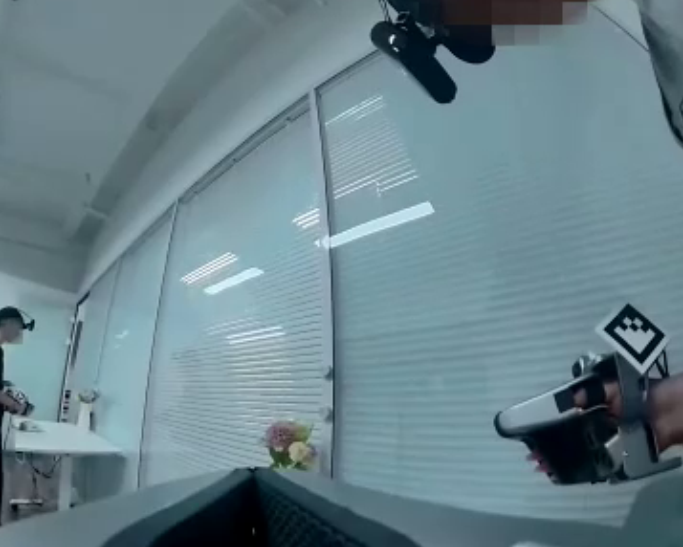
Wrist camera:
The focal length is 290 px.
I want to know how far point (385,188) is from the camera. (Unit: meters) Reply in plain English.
Looking through the camera, point (385,188) is about 0.87 m away.
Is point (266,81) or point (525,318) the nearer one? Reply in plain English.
Of point (525,318) and point (266,81), the one nearer the lens is point (525,318).
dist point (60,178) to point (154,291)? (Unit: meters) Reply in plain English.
Straight-line distance, point (60,178) to point (154,291): 2.73 m.
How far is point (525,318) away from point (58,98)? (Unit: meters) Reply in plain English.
The distance of point (525,318) from point (58,98) is about 3.51 m.
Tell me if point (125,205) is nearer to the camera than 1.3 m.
No.
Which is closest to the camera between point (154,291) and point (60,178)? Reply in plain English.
Between point (154,291) and point (60,178), the lens is nearest to point (154,291).
